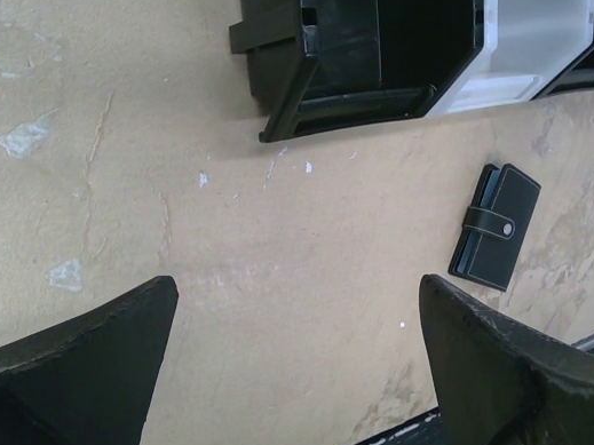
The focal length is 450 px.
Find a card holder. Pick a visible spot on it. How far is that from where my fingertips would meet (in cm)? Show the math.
Where the fingertips would meet: pixel (295, 284), depth ≈ 14.8 cm
Card holder: pixel (501, 208), depth ≈ 38.3 cm
Ahead = object depth − fingertip depth = 38.3 − 14.8 = 23.5 cm
Right of the fingertips ≈ 16.5 cm
Down from the fingertips ≈ -2.6 cm
Total distance = √(ahead² + right² + down²) = √(23.5² + 16.5² + (-2.6)²) = 28.8 cm
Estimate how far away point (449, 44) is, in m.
0.261
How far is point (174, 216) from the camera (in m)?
0.250
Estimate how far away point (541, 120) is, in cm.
43.1
